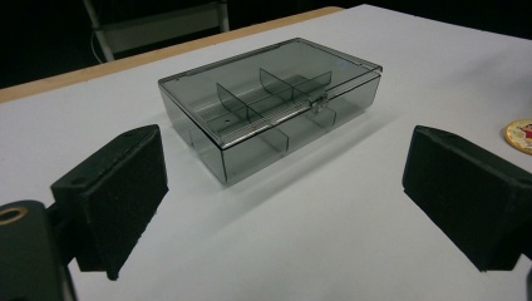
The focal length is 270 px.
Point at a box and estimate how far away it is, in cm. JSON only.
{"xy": [277, 99], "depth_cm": 30.6}
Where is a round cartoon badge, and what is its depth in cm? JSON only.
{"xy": [517, 133], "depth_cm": 25.3}
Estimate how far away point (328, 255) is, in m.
0.176
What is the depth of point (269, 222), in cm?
19.6
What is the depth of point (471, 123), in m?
0.279
